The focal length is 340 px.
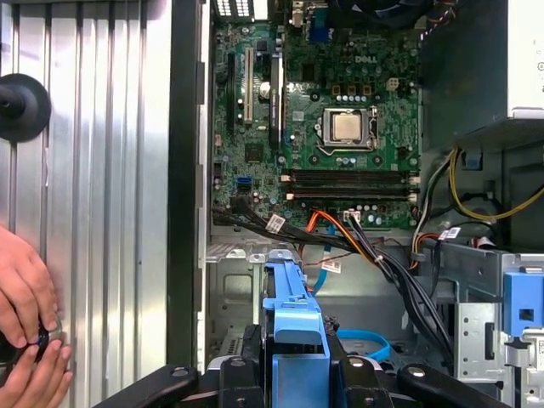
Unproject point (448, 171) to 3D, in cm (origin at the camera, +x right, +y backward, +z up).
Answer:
(21.1, -39.8, 4.5)

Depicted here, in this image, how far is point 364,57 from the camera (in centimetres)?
39.9

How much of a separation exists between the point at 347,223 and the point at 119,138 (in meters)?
0.29

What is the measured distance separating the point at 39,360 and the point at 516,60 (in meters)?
0.56

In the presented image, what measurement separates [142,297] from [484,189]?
44.2 centimetres

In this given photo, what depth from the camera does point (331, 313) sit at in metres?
0.41

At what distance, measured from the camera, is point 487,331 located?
0.25 m

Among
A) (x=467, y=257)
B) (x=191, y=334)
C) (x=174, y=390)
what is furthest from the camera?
(x=467, y=257)

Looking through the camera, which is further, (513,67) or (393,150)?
(393,150)

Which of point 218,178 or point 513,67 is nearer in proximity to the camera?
point 513,67

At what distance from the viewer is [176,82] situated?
241 mm

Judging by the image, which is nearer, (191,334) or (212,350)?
(191,334)

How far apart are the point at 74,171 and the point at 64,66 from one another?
13.2cm

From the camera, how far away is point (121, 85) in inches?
16.47

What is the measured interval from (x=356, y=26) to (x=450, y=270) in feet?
0.87

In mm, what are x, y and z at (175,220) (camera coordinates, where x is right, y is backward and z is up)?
(-68, -240, -8)

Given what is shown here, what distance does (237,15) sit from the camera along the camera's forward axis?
386 mm

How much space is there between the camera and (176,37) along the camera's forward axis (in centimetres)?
24.2

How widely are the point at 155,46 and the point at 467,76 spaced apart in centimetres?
35.7

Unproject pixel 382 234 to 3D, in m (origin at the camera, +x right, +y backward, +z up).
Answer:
(0.136, -0.410, -0.031)

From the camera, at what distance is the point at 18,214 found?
0.41 m

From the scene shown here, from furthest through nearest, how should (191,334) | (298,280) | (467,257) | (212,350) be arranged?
(212,350), (467,257), (191,334), (298,280)

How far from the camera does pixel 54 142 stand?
1.361ft
